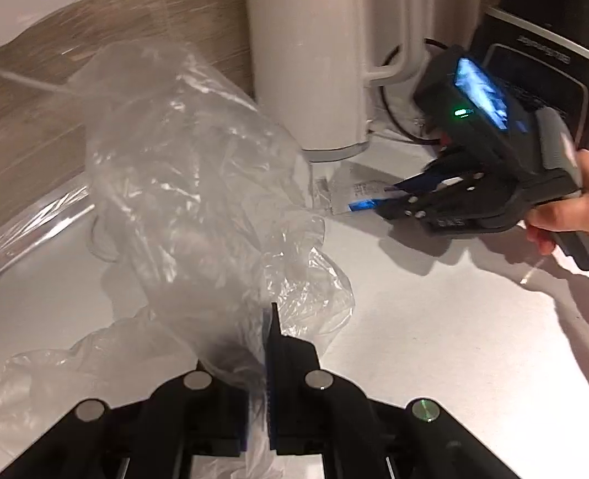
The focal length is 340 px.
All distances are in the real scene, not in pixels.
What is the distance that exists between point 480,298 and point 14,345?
16.15 inches

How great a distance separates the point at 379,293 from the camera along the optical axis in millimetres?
259

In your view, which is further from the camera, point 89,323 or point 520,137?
point 89,323

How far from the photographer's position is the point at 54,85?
240mm

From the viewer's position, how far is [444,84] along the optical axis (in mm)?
165

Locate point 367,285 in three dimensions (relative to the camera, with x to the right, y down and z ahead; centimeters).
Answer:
(5.8, 3.6, 26.5)

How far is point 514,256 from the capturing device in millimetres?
275

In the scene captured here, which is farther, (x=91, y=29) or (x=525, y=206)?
(x=91, y=29)

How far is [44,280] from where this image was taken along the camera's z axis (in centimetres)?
27.1

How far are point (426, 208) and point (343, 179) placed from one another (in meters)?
0.13

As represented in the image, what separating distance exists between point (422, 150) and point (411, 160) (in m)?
0.03

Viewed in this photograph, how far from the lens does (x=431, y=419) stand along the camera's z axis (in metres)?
0.07

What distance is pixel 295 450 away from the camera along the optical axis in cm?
6.9

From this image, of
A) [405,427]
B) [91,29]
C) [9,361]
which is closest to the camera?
[405,427]

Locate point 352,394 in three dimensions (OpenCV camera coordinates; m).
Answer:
(0.015, 0.037, 0.075)

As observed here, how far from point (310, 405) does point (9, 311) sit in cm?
33.3

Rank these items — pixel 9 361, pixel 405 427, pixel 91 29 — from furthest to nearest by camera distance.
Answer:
pixel 91 29 → pixel 9 361 → pixel 405 427

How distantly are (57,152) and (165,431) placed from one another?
338mm

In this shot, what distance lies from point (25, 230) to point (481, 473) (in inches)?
16.20

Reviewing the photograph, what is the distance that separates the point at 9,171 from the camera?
24.6 cm

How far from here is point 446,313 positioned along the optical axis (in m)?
0.24

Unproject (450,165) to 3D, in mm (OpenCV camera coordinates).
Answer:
(131, -60, 258)

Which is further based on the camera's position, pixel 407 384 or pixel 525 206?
pixel 407 384
